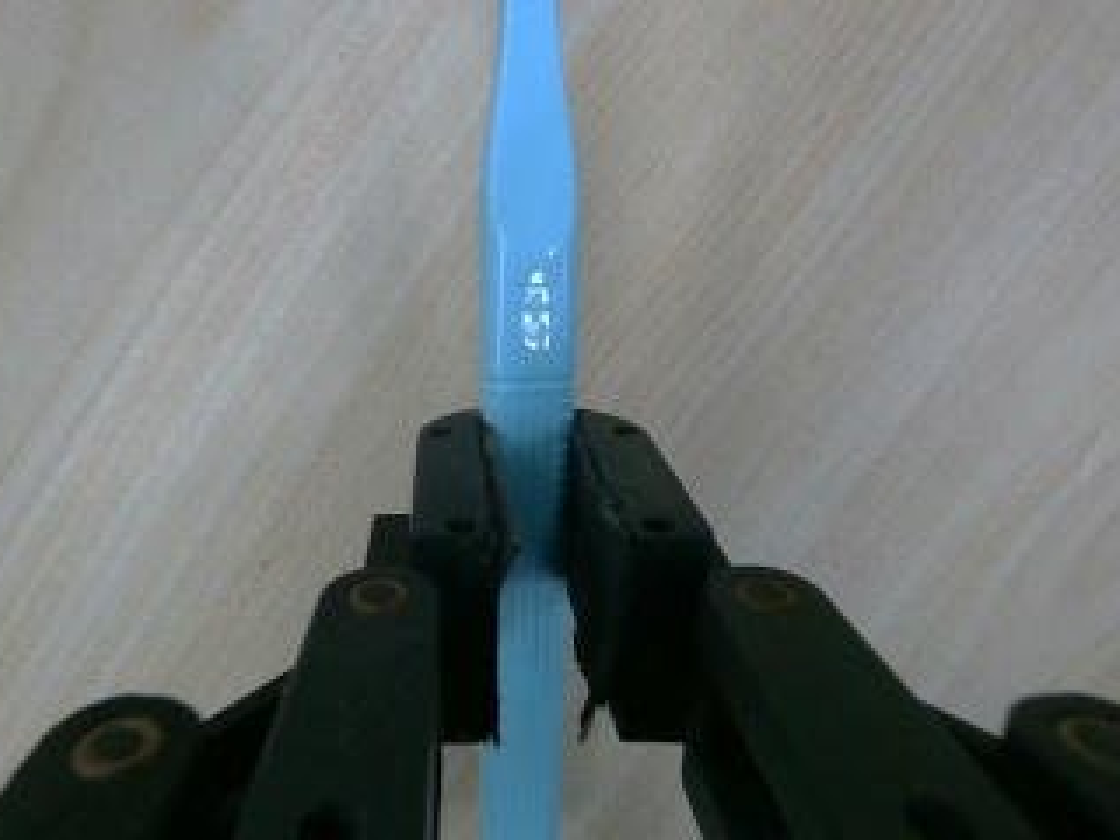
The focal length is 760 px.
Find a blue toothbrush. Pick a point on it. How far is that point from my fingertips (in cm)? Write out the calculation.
Where the fingertips would meet: pixel (530, 471), depth: about 11.4 cm
Blue toothbrush: pixel (523, 264), depth: about 9.3 cm
Ahead = object depth - fingertip depth = 9.3 - 11.4 = -2.1 cm
Right of the fingertips: about -0.3 cm
Down from the fingertips: about -2.7 cm
Total distance = sqrt(ahead^2 + right^2 + down^2) = sqrt((-2.1)^2 + (-0.3)^2 + (-2.7)^2) = 3.4 cm
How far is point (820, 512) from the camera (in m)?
0.13
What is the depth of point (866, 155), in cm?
12.3
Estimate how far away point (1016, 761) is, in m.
0.06
